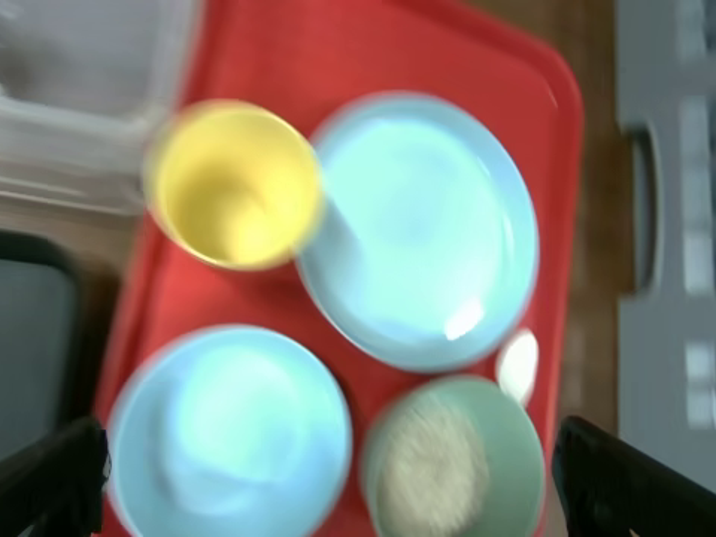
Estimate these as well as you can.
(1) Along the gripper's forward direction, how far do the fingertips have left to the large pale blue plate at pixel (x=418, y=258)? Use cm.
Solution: 23.9 cm ahead.
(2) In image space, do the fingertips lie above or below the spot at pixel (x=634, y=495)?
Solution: In the shot, the fingertips are above the spot at pixel (x=634, y=495).
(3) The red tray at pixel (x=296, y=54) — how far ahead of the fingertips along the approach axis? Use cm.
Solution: 28.8 cm ahead.
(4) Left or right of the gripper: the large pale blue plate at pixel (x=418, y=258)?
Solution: Right, as far as I can tell.
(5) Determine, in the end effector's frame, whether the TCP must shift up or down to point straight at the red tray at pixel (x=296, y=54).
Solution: In the gripper frame, the vertical direction toward the red tray at pixel (x=296, y=54) is up.
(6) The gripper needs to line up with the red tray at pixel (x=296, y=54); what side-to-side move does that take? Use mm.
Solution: About 27 mm to the left.
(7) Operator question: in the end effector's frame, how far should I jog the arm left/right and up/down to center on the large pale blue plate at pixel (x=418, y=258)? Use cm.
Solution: You'd move 5.8 cm to the right and 7.0 cm down.
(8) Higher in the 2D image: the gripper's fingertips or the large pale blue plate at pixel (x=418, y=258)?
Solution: In the 2D image, the large pale blue plate at pixel (x=418, y=258) appears higher than the gripper's fingertips.
